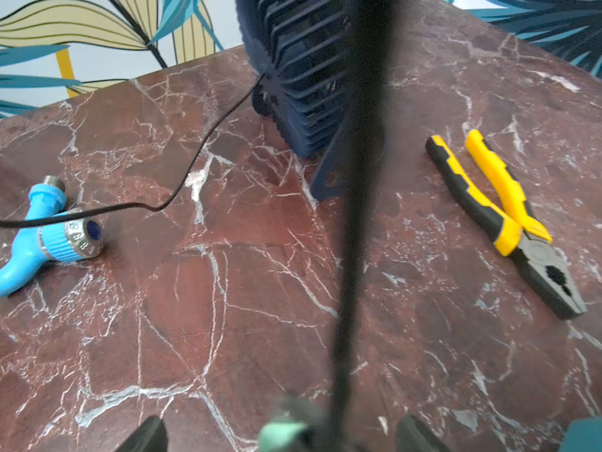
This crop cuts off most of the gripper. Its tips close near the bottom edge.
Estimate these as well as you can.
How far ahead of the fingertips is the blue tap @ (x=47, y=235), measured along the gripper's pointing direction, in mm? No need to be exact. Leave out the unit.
149
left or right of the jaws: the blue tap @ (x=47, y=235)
left
